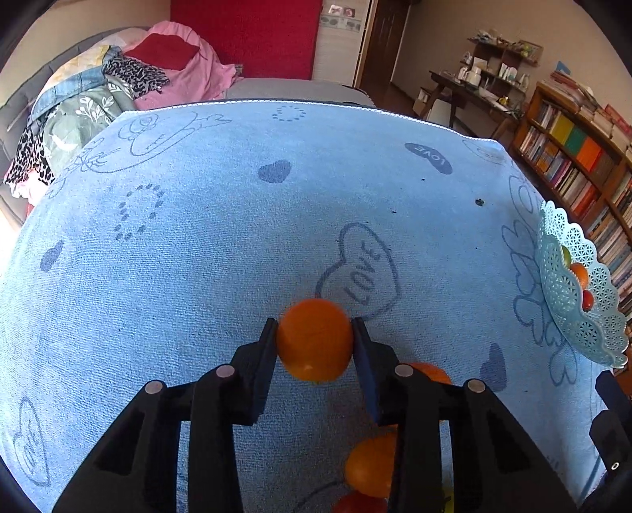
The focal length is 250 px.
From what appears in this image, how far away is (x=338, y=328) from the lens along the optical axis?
0.348 feet

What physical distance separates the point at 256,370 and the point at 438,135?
0.443 m

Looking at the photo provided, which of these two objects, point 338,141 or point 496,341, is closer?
point 496,341

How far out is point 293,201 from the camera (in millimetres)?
196

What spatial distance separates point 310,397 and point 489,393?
3.45 inches

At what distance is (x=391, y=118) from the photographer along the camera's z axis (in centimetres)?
37.0

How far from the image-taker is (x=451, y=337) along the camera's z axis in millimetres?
143

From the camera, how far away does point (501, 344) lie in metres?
0.142

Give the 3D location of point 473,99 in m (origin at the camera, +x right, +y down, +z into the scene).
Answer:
(1.171, -1.179, 1.263)

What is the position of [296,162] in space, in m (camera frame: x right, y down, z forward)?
(-0.019, -0.094, 0.232)

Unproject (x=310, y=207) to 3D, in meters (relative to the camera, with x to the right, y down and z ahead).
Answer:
(-0.005, -0.040, 0.195)

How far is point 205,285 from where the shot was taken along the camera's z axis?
0.462ft

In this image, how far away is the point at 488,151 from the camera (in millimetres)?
374

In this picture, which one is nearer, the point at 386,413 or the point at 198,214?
the point at 386,413

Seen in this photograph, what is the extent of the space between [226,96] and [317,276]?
5.387 feet

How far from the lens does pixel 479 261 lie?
0.189 m

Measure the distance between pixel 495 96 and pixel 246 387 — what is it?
7.211 feet

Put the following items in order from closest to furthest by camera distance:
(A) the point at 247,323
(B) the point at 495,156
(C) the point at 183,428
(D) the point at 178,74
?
(C) the point at 183,428
(A) the point at 247,323
(B) the point at 495,156
(D) the point at 178,74

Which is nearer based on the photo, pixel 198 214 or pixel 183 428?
pixel 183 428

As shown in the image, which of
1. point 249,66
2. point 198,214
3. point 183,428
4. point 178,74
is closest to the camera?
point 183,428

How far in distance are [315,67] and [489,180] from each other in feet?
9.988

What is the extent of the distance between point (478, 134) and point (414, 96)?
78.31 inches

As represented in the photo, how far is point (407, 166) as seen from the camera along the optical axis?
0.852 feet
